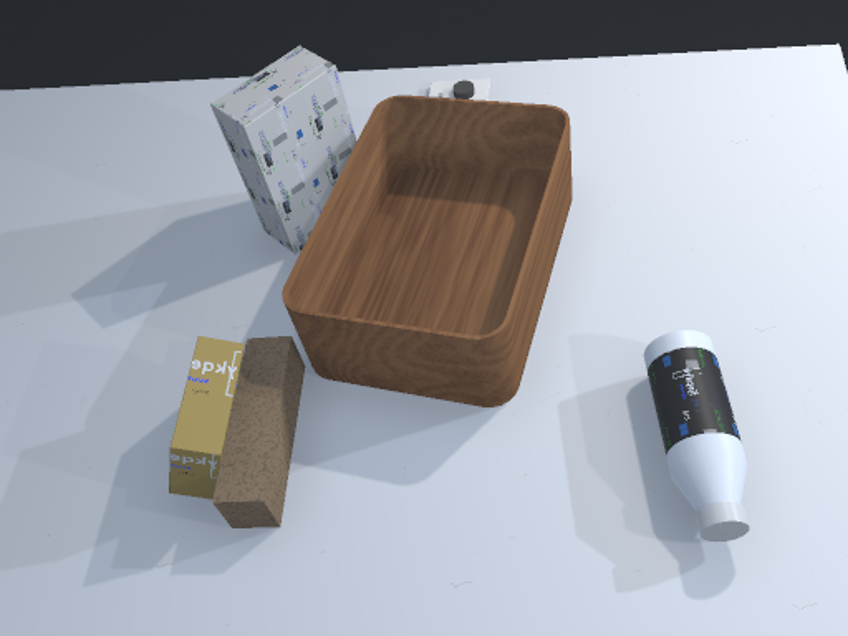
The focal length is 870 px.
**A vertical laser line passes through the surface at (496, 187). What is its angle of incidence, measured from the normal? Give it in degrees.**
0 degrees

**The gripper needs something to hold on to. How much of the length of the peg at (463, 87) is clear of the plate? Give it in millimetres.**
8 mm

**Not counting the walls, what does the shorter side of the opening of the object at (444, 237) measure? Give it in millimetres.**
166 mm

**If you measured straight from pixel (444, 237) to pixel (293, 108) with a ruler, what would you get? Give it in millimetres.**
171 mm

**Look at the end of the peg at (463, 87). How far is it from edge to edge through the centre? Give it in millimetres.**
22 mm

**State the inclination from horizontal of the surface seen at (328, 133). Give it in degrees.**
90 degrees

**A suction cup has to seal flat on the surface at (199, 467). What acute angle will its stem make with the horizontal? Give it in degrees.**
0 degrees

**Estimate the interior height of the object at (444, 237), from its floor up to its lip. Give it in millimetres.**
83 mm

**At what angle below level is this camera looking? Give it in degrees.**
51 degrees

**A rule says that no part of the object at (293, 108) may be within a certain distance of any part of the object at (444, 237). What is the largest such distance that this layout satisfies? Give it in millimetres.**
12 mm

